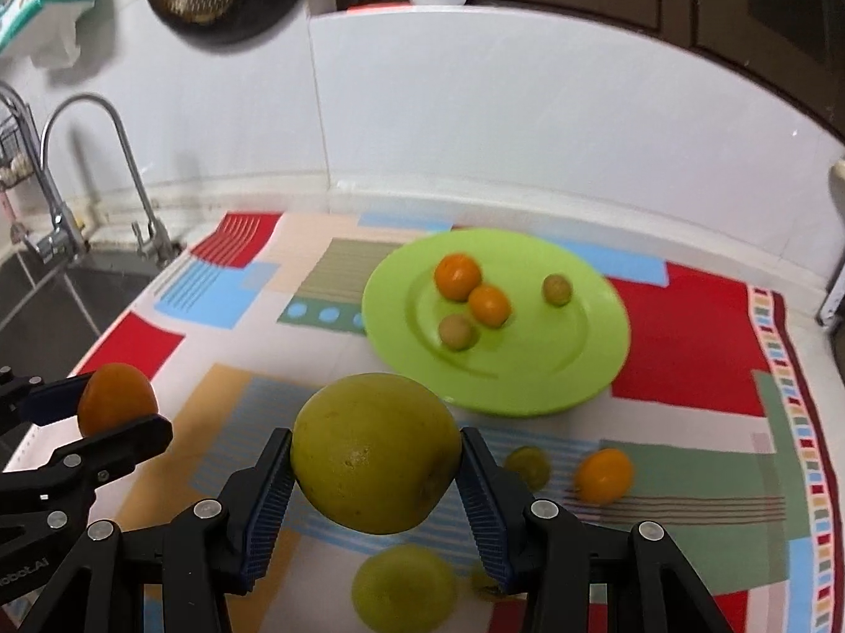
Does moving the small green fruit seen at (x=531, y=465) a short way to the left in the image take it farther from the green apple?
no

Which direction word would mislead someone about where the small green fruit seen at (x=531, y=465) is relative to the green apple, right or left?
left

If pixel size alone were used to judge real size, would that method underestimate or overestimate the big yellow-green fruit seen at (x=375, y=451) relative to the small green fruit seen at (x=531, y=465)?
overestimate

